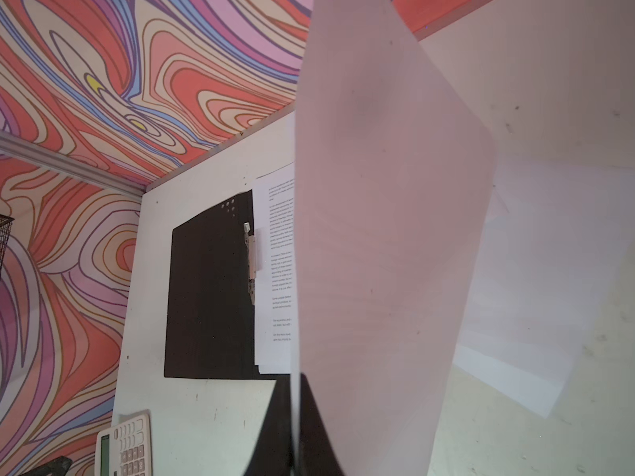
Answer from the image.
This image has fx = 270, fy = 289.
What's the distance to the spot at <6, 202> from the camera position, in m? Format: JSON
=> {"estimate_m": 0.533}
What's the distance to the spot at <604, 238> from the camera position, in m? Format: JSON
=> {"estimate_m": 0.257}
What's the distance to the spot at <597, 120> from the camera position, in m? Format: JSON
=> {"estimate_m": 0.276}
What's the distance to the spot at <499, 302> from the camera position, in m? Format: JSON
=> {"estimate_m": 0.281}
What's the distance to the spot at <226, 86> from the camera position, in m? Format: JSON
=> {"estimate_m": 0.479}
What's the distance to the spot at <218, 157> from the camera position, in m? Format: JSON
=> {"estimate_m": 0.581}
